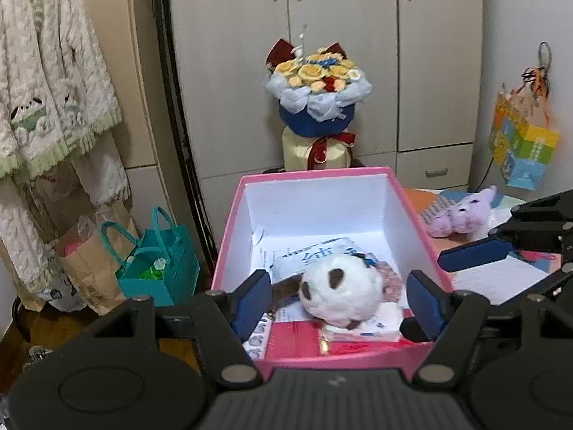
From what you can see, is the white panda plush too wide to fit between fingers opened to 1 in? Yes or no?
Yes
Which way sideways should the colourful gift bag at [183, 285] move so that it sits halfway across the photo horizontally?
Right
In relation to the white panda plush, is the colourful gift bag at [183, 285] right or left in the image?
Left
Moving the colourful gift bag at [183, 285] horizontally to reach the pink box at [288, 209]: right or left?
Right
